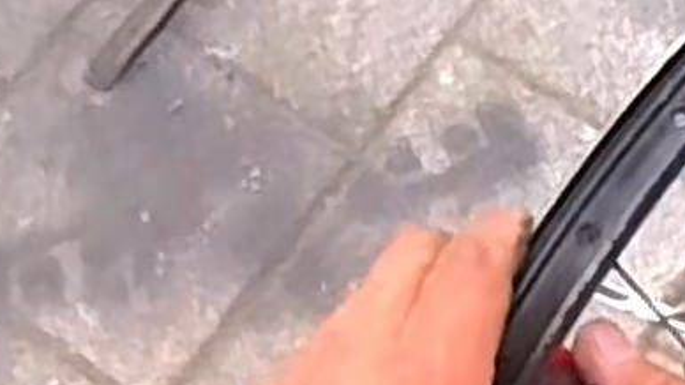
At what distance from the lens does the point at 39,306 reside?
88.4cm

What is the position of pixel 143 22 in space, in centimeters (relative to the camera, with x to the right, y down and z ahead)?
(-15.2, -13.0, 98.5)

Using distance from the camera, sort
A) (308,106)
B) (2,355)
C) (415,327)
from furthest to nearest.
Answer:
(308,106)
(2,355)
(415,327)

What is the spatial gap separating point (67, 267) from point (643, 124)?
0.58m

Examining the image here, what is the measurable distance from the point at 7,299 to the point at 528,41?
1.429 feet

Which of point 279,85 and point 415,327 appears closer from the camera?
point 415,327

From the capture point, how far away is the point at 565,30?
3.275 ft

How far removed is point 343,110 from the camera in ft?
3.17

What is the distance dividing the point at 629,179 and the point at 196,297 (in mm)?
544

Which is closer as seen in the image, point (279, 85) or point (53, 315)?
point (53, 315)

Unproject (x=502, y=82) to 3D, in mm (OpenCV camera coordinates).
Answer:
(122, -84, 981)

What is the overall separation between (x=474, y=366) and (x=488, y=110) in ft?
2.09

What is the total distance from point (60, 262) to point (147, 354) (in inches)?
3.70

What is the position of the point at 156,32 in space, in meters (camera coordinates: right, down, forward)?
(-0.143, -0.122, 0.983)

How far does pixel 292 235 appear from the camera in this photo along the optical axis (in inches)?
36.46

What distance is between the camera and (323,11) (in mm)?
1004

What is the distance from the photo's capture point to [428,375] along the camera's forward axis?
1.101ft

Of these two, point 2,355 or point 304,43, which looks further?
point 304,43

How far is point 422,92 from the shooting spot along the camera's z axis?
97.5 centimetres

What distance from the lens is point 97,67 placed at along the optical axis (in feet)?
3.16

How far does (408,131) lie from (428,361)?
24.76 inches

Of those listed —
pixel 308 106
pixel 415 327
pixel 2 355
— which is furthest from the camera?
pixel 308 106

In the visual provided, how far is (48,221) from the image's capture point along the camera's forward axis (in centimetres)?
91.3
